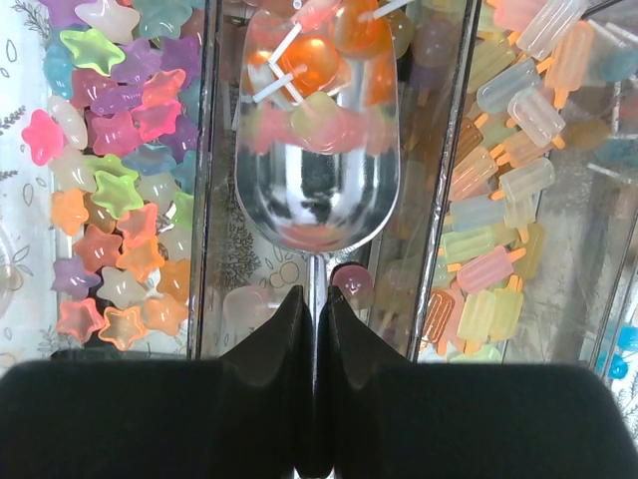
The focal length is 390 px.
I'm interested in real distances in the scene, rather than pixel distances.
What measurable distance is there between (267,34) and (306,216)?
71 millimetres

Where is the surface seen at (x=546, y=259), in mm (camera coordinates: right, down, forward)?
(123, 9, 210)

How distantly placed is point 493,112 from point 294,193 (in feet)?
0.37

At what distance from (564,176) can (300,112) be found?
0.15 m

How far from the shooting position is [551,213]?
20.6 centimetres

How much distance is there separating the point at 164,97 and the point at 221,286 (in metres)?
0.09

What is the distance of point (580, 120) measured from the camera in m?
0.20

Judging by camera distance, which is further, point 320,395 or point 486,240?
point 486,240

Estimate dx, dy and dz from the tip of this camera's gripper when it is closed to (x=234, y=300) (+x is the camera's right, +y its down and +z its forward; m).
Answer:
(-0.041, 0.009, 0.046)

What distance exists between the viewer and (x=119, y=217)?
7.00 inches

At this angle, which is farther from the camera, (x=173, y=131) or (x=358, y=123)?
(x=173, y=131)

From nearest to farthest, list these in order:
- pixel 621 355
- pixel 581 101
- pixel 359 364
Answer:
1. pixel 359 364
2. pixel 581 101
3. pixel 621 355

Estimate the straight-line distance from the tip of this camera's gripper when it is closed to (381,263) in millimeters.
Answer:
57

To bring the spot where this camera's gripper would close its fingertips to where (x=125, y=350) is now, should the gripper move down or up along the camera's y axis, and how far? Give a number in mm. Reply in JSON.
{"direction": "down", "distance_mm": 35}

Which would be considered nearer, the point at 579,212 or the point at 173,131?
the point at 173,131

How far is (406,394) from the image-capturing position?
0.105 feet

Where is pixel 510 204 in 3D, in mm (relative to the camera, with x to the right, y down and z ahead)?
(97, -20, 197)

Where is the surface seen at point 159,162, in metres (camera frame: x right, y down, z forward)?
(-0.072, -0.037, 0.174)

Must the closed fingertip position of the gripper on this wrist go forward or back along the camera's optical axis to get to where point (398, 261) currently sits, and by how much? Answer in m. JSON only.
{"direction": "forward", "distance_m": 0.044}

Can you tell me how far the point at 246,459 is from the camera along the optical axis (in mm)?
44

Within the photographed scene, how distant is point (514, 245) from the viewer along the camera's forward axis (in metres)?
0.20

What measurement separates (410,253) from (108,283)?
14.6 centimetres

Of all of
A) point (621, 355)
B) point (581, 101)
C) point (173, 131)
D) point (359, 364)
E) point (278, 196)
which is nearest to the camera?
point (359, 364)

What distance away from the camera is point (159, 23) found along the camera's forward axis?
16.2 centimetres

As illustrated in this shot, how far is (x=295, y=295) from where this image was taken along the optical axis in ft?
0.43

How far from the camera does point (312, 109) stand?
137mm

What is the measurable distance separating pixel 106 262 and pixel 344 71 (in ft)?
0.45
